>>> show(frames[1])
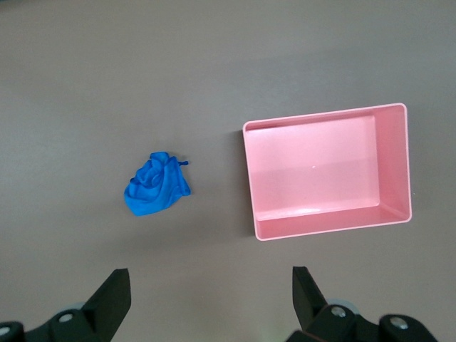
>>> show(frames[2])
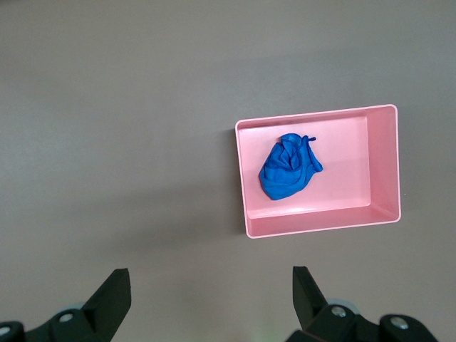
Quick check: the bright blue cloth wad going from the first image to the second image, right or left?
right
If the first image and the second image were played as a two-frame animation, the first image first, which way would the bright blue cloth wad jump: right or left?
right
